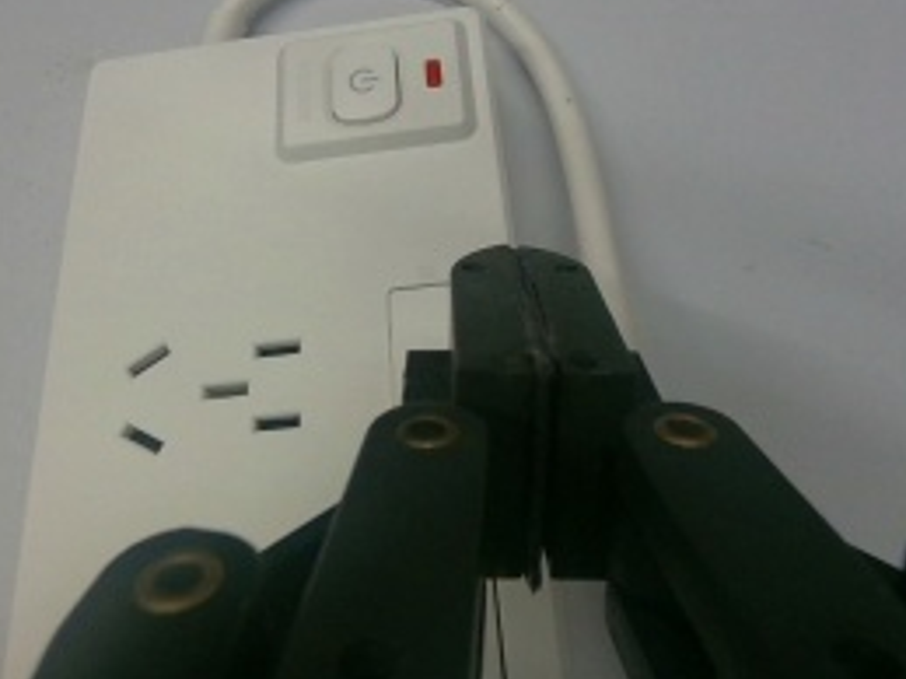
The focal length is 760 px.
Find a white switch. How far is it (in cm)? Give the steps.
Location: (362, 64)
Edges: (330, 82), (397, 82)
Apparent size = 397 - 330 = 67 px
Physical size ~ 1.3 cm
Depth = focal length * physical size / apparent size = 760 * 1.3 / 67 = 14.7 cm
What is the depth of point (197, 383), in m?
0.13
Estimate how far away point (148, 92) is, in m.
0.16
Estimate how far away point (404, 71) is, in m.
0.15
